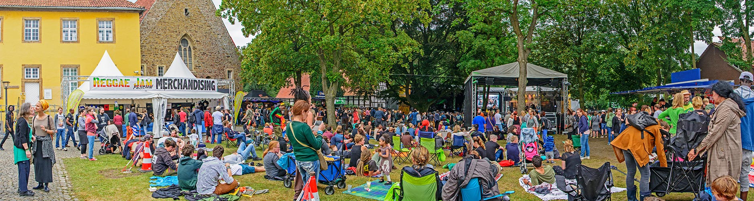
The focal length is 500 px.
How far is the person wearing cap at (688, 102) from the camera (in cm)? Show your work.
Edge pixels: (685, 89), (689, 111)
Real size ≈ 34.6 cm
Size in the image = sqrt((689 - 685)^2 + (111 - 89)^2) = 22 px
Distance from the camera = focal length * real size / size in the image = 500 * 34.6 / 22 = 786.4 cm
